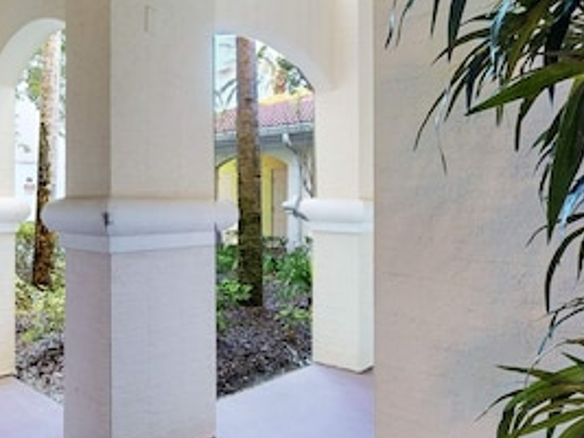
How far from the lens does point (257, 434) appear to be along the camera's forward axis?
328 cm

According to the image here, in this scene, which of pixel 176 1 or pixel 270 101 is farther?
pixel 270 101

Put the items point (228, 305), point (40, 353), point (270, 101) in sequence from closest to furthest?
point (40, 353), point (228, 305), point (270, 101)

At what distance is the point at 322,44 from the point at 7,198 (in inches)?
105

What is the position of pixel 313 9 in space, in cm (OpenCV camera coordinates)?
(12, -156, 434)

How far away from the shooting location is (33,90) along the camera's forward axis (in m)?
8.76

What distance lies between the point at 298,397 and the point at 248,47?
3230 mm

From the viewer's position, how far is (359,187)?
4.67 metres

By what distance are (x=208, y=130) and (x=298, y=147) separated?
6143 mm

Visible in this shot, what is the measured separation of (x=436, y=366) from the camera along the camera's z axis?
1469mm

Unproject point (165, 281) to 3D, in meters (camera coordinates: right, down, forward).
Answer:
(-0.66, 0.32, 2.84)

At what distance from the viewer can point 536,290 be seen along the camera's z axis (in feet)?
4.49

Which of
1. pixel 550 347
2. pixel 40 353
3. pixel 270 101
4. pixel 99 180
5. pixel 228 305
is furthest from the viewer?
pixel 270 101

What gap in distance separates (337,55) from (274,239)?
18.5 feet

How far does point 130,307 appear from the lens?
2640 mm

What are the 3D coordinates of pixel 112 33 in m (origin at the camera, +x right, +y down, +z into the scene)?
(-0.84, -0.87, 2.49)

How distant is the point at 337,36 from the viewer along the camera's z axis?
15.0 feet

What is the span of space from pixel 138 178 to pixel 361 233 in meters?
2.34

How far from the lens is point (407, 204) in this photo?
151 cm

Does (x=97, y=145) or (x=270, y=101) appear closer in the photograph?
(x=97, y=145)

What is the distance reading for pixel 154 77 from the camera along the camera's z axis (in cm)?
272

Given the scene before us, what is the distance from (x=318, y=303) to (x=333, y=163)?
3.76 ft
